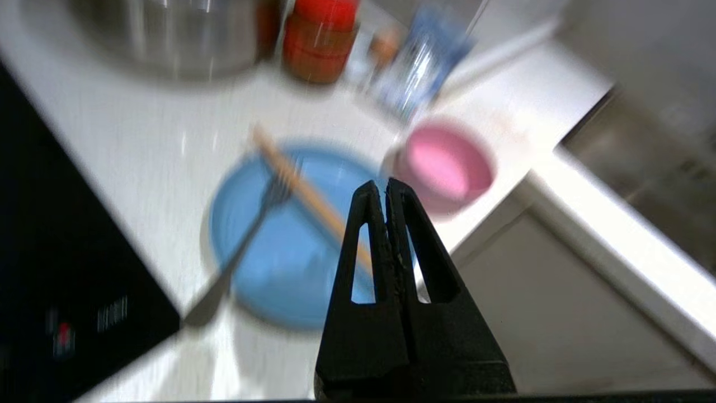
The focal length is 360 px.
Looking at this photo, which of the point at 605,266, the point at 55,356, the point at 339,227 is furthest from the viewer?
the point at 605,266

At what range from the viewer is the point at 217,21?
0.358 m

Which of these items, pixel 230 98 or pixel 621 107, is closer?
pixel 230 98

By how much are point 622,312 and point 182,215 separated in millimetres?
636

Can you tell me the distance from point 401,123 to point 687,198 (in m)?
0.717

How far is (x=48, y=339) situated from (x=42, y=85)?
0.925 ft

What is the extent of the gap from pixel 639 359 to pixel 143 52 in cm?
80.7

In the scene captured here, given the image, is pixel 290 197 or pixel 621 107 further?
pixel 621 107

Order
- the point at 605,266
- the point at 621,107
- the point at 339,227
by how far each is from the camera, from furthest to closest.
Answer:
the point at 621,107 > the point at 605,266 > the point at 339,227

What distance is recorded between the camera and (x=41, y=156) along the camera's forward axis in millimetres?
337

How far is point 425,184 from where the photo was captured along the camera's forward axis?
1.310 feet

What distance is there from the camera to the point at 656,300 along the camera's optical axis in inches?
19.56

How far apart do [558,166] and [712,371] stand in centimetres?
35.6

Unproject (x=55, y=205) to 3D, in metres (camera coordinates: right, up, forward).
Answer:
(-0.262, 0.002, 0.314)

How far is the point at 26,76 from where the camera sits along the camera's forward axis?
0.387 m

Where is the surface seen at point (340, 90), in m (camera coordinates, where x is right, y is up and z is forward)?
(-0.023, 0.164, 0.514)

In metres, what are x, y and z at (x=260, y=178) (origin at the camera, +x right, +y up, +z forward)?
(-0.098, 0.029, 0.373)

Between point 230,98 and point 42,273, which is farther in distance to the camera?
point 230,98

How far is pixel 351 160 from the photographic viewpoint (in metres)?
0.414

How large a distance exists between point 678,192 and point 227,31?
0.941m

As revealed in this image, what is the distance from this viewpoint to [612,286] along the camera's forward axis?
548 mm

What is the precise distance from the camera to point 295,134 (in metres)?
0.444

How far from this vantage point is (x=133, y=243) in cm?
31.6
